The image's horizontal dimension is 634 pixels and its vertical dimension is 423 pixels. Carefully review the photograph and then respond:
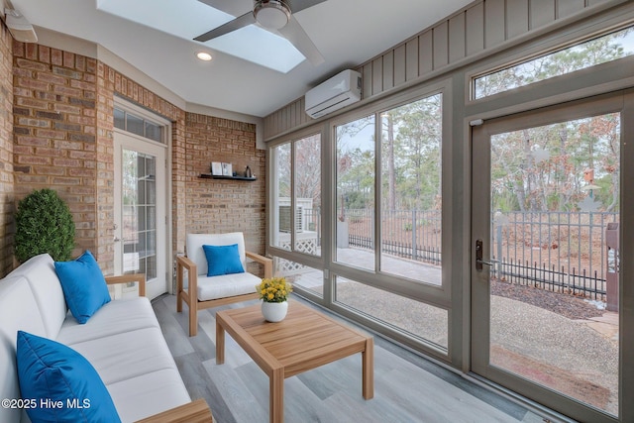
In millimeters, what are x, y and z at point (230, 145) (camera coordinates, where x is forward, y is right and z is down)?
(4605, -1312, -1005)

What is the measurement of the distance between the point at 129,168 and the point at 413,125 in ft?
10.0

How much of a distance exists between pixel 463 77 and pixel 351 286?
7.46ft

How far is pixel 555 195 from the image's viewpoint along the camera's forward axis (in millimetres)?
1854

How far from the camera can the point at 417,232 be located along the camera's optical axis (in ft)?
8.58

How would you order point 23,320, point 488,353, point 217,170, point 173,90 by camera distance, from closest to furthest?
point 23,320
point 488,353
point 173,90
point 217,170

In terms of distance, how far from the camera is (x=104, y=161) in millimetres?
2805

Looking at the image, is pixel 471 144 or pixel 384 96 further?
pixel 384 96

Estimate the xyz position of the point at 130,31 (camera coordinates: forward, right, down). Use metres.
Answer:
(2.40, -1.47, -1.42)

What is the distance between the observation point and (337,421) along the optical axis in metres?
1.75

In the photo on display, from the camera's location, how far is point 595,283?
171cm

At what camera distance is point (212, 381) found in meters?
2.14

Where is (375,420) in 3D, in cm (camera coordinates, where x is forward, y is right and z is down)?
(176, 34, 121)

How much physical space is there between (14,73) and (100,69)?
1.91 ft

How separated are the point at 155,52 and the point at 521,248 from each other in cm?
338

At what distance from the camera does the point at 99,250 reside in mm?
2752

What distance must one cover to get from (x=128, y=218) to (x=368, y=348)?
9.72ft

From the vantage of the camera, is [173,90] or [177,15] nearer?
[177,15]

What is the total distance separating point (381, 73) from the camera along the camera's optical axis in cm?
275

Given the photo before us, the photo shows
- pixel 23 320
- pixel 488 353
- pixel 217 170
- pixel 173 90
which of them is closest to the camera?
pixel 23 320

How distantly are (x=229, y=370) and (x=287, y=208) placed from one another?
2555 mm

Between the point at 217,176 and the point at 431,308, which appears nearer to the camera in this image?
the point at 431,308

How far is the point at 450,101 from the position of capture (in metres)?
2.29
